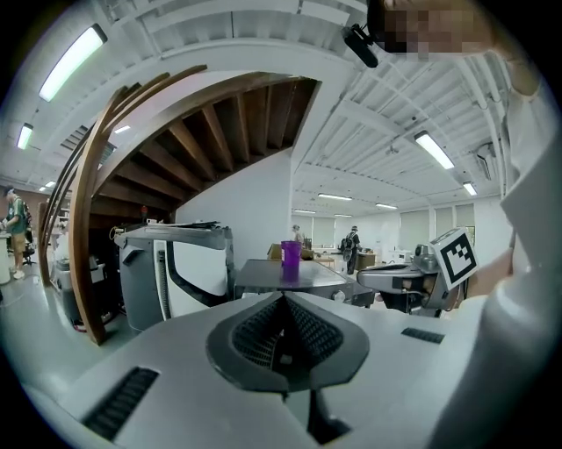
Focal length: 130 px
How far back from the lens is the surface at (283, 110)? Approximately 118.1 cm
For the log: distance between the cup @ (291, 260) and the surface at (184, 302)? Approximately 71.4 cm
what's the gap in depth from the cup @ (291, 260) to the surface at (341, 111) Approximately 15.5 cm
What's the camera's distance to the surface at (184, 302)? Approximately 55.3 cm
